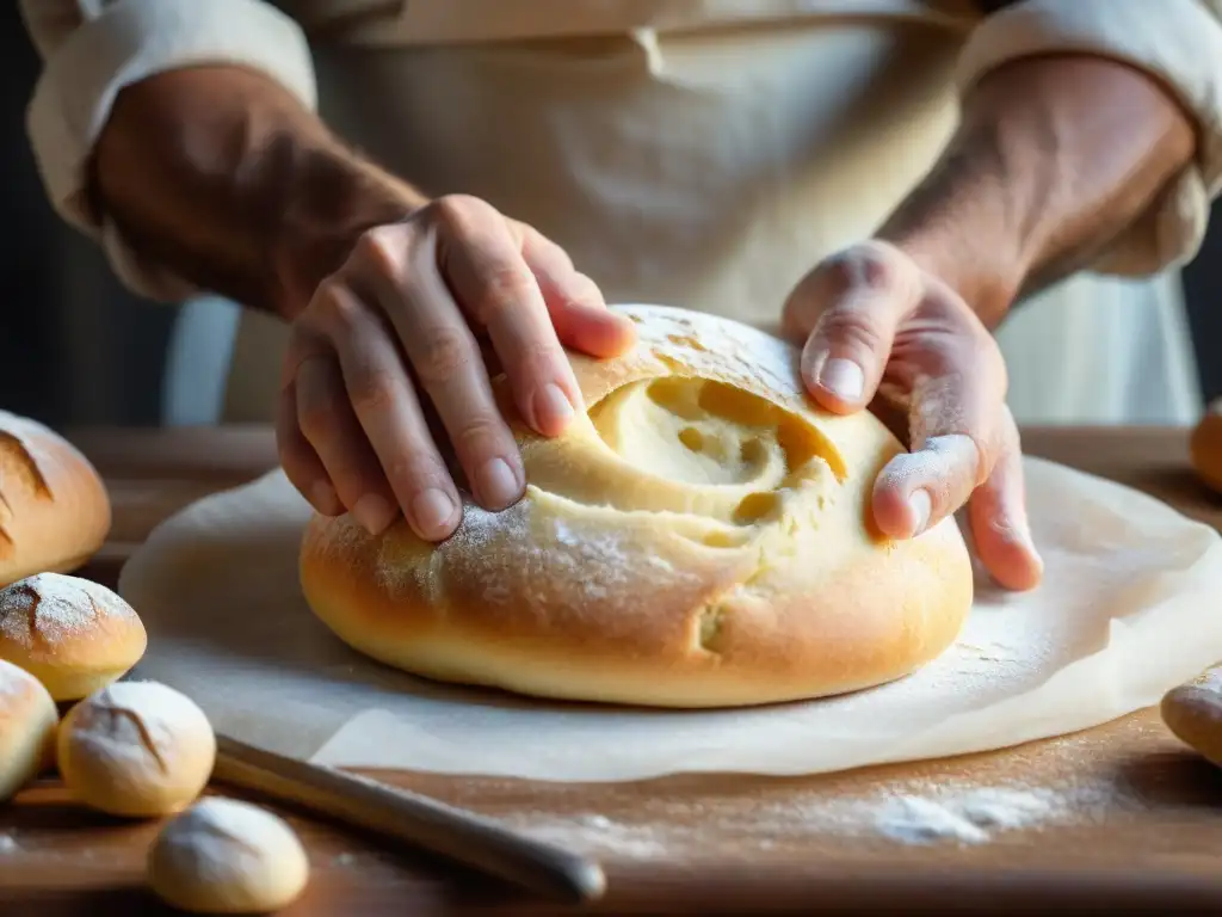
* **distance between the point at (957, 251) and the crusty bread loaf at pixel (662, 547) (cm):** 31
* **depth order the point at (957, 251) vs the crusty bread loaf at pixel (662, 547) - farther:** point at (957, 251)
* **est. distance the point at (386, 574) to the point at (622, 364) (cm):** 12
* **sensor-to-point at (351, 505) distance (cm):** 82
* **sensor-to-point at (386, 574) distance (cm):** 80
* **the point at (622, 364) z-depth (cm):** 84
